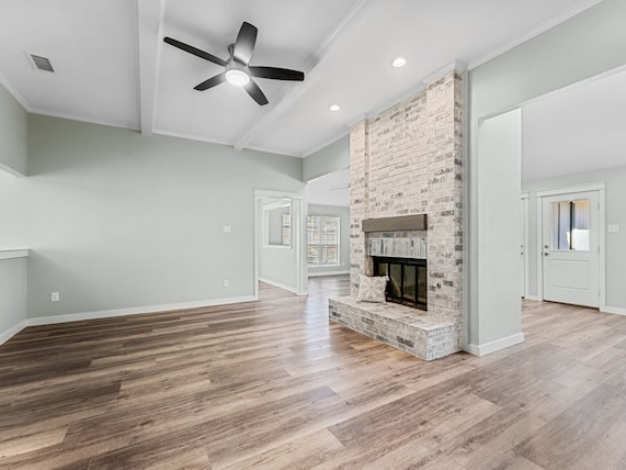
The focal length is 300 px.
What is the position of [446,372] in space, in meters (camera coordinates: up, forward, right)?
(-1.18, 2.59, 1.15)

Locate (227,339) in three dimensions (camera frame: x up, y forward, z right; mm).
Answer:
(-1200, 3444, -982)

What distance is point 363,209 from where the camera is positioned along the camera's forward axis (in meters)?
4.26

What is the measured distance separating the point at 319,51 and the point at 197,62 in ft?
3.98

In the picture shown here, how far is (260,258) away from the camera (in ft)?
28.7

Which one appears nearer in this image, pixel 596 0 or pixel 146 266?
pixel 596 0

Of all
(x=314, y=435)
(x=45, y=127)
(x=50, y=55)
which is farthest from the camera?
(x=45, y=127)

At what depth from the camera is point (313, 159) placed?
5855mm

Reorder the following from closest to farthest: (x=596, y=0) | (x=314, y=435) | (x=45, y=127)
(x=314, y=435) → (x=596, y=0) → (x=45, y=127)

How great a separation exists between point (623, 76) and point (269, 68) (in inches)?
124

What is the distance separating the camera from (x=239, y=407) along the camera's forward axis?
6.77 ft

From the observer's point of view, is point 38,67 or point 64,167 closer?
point 38,67

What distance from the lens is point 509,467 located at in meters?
1.54

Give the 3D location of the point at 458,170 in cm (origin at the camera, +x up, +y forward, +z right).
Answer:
(65, 306, 148)

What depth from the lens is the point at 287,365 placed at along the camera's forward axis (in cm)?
276

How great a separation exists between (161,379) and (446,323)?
2.65 metres

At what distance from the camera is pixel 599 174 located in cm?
523

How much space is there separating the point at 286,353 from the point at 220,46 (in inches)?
117

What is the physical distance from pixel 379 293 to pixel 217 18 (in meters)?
3.34

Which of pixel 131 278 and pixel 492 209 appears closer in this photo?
pixel 492 209

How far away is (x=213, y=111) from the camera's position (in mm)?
4109

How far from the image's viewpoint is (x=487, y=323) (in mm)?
3046

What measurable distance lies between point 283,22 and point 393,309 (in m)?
3.09
